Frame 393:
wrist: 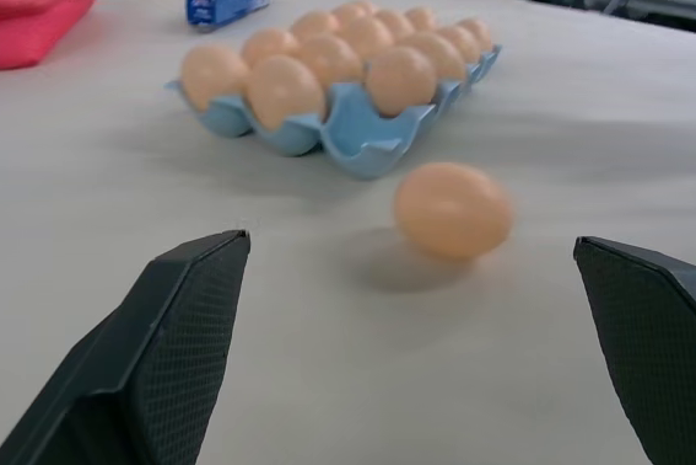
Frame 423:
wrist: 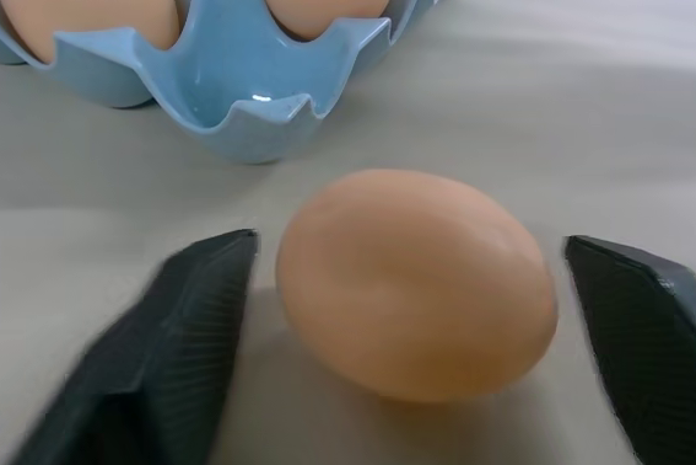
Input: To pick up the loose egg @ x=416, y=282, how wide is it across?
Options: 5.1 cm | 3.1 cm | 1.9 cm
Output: 5.1 cm
